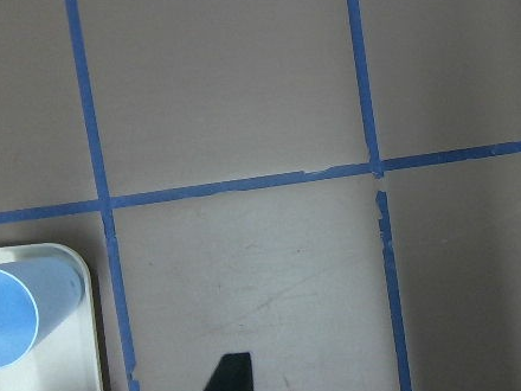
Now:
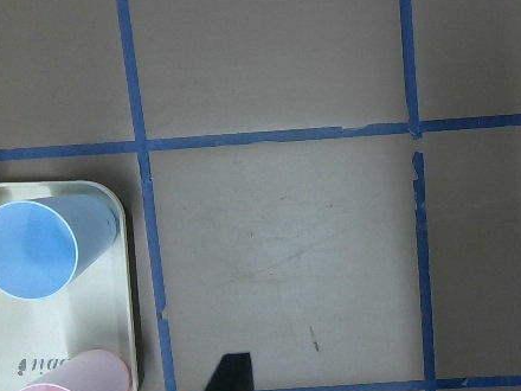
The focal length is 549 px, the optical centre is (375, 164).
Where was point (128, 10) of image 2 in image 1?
[86, 70]
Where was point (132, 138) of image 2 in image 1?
[95, 196]
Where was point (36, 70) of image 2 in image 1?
out of view
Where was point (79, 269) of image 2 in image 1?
[42, 333]
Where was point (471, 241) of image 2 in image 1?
[441, 276]
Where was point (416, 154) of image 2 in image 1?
[379, 193]
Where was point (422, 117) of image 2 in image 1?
[382, 157]
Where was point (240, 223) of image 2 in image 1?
[208, 275]
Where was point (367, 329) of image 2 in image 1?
[343, 375]
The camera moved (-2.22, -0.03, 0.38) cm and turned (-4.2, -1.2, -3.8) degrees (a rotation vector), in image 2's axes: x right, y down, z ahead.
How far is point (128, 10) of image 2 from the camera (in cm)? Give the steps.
In image 1: (86, 70)
Lens distortion: small
Without the rotation = (86, 70) rotated by (4.2, 1.2, 3.8) degrees = (104, 10)
Disparity in x = 104 − 128 = -24 px
Pixels from centre = 104 − 375 = -271 px
Depth = (focal length × move right − pixels from centre × move ahead) ÷ disparity = (549 × (-2.22) − (-271) × 0.38) ÷ (-24) = (-1218.78 − (-102.98)) ÷ (-24) = -1115.8 ÷ (-24) = 46.5 cm
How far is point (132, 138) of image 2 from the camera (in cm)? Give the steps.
In image 1: (95, 196)
Lens distortion: small
Without the rotation = (95, 196) rotated by (4.2, 1.2, 3.8) degrees = (109, 138)
Disparity in x = 109 − 132 = -23 px
Pixels from centre = 109 − 375 = -266 px
Depth = (focal length × move right − pixels from centre × move ahead) ÷ disparity = (549 × (-2.22) − (-266) × 0.38) ÷ (-23) = (-1218.78 − (-101.08)) ÷ (-23) = -1117.7 ÷ (-23) = 48.6 cm
